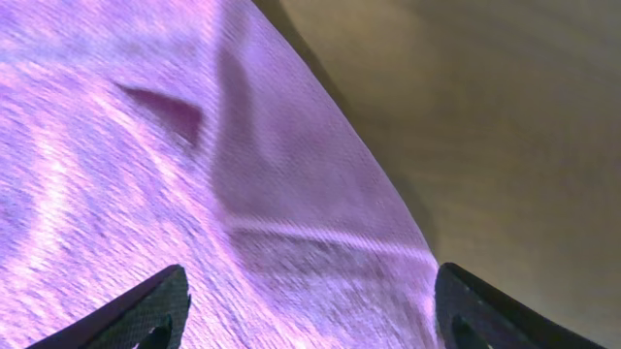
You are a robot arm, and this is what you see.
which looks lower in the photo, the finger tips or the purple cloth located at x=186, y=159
The finger tips.
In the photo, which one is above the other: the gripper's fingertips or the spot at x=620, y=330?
The gripper's fingertips.
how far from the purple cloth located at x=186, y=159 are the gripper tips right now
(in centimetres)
8.2 cm.
